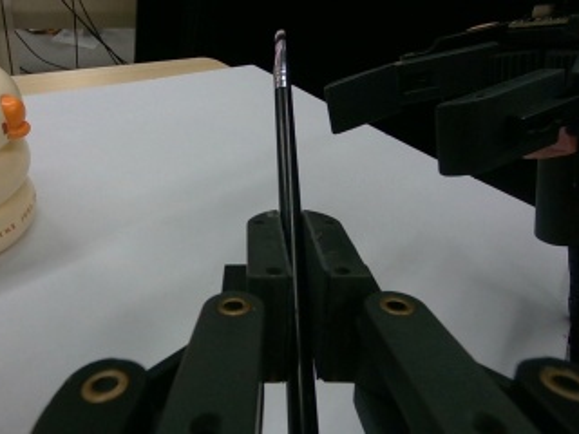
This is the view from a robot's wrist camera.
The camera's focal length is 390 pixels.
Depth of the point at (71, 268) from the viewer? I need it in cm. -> 23.1 cm
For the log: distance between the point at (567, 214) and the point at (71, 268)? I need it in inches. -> 11.5 in
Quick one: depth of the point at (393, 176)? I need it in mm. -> 448 mm
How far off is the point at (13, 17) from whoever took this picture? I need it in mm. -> 1304 mm
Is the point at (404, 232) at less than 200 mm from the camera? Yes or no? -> no
